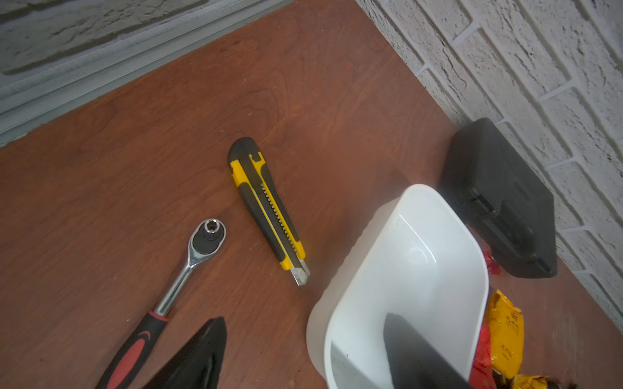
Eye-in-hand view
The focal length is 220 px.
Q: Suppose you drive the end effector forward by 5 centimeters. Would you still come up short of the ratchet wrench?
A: Yep
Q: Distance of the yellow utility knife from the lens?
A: 23.7 centimeters
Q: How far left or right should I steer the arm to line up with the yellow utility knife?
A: 4.4 centimeters to the left
